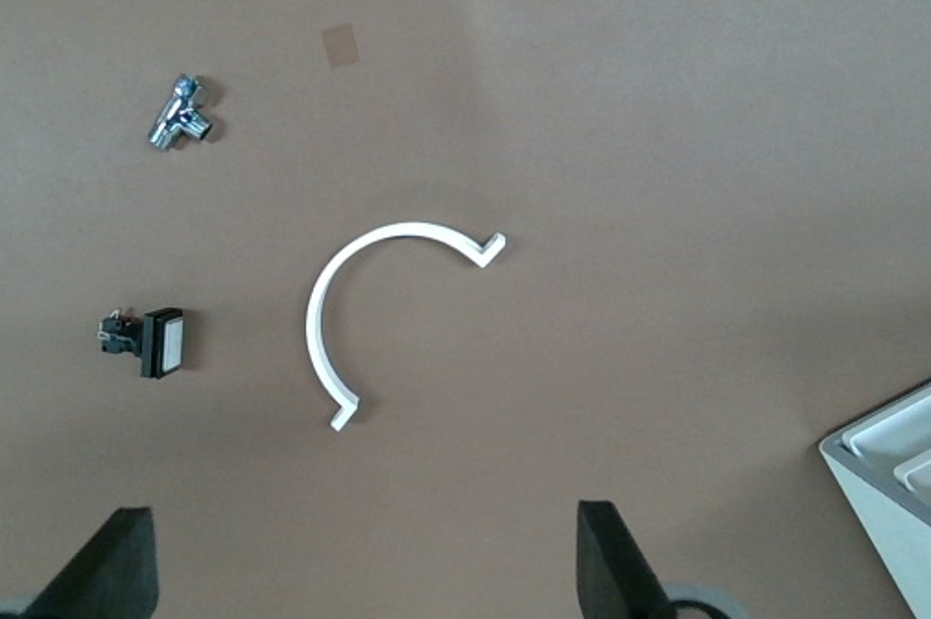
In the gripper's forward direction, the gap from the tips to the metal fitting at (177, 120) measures 383 millimeters.
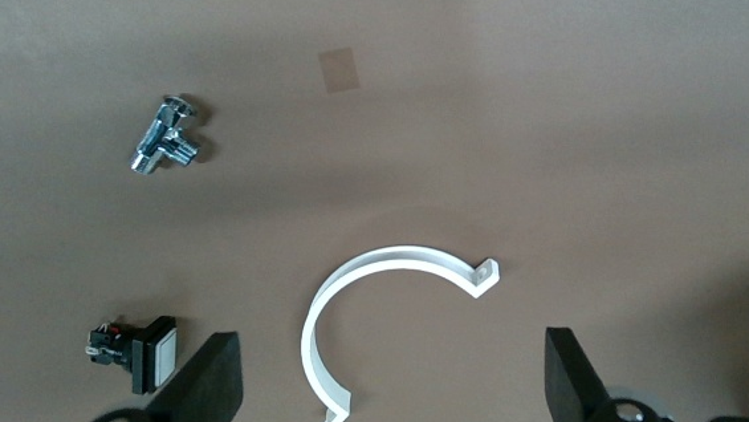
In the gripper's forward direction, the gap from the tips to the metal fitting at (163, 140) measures 196 millimeters.
